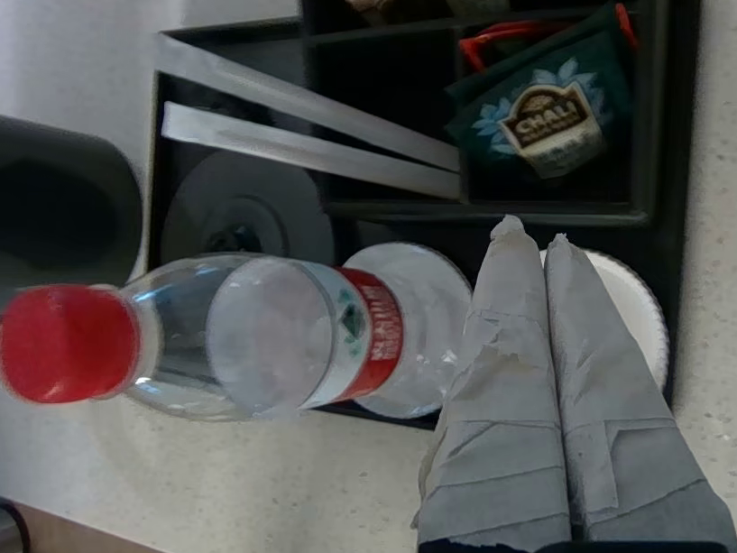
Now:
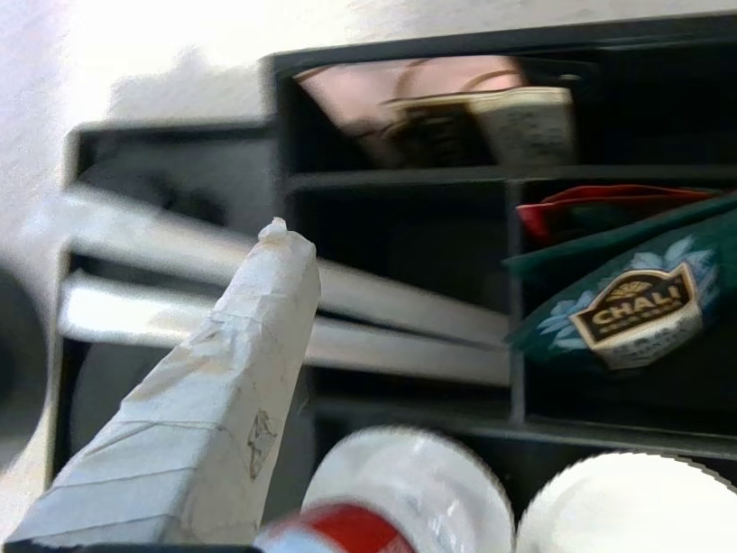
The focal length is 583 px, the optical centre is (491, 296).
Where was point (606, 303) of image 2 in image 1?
[523, 114]
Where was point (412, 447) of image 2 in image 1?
[404, 253]
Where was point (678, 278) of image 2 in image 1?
[573, 94]
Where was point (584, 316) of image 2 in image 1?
[509, 124]
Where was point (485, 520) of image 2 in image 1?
[452, 305]
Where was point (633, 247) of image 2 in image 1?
[531, 63]
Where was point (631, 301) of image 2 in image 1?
[542, 113]
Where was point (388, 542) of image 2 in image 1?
[372, 289]
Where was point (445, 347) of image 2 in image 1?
[424, 173]
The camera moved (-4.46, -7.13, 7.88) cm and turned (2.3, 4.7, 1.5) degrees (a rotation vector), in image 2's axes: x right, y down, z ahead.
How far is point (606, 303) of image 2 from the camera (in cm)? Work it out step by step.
Match in image 1: (523, 114)
Lens distortion: small
With the camera's turn undone = (523, 114) rotated by (-2.3, -4.7, -1.5) degrees = (471, 139)
Shift in y = 139 - 303 = -164 px
Pixels from centre = 139 - 296 = -157 px
Depth = (focal length * move down - pixels from centre * move ahead) / shift = (583 * (-7.13) - (-157) * 7.88) / (-164) = (-4156.79 - (-1237.16)) / (-164) = -2919.63 / (-164) = 17.8 cm
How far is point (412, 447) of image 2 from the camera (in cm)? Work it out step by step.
Match in image 1: (404, 253)
Lens distortion: small
With the camera's turn undone = (404, 253) rotated by (-2.3, -4.7, -1.5) degrees = (354, 279)
Shift in y = 279 - 447 = -168 px
Pixels from centre = 279 - 296 = -17 px
Depth = (focal length * move down - pixels from centre * move ahead) / shift = (583 * (-7.13) - (-17) * 7.88) / (-168) = (-4156.79 - (-133.96)) / (-168) = -4022.83 / (-168) = 23.9 cm
